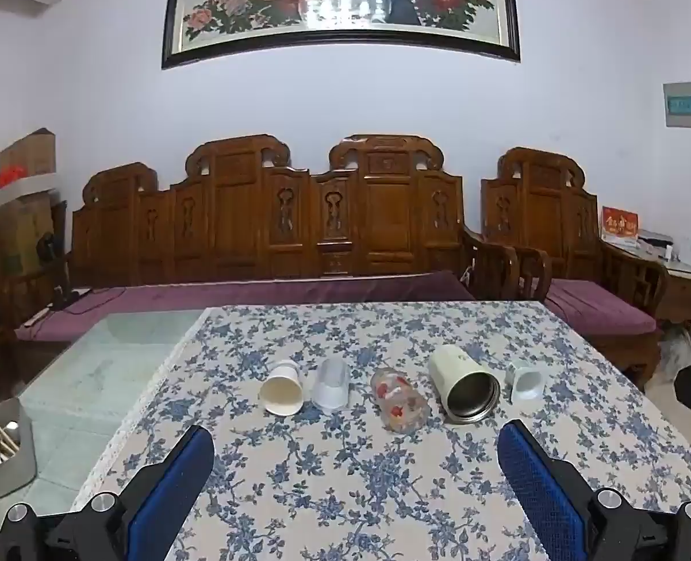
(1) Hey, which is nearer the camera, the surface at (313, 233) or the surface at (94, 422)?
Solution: The surface at (94, 422)
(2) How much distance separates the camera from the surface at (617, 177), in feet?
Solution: 5.0 feet
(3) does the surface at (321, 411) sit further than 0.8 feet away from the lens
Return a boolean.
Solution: True
